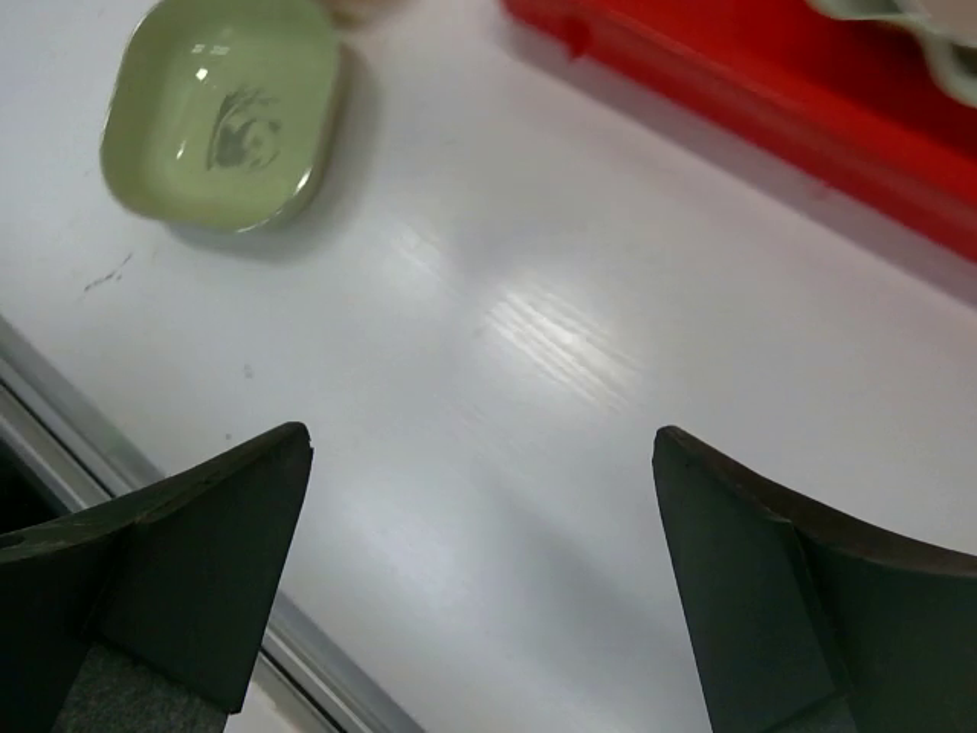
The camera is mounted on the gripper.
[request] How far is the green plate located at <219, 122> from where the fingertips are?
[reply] 33.0cm.
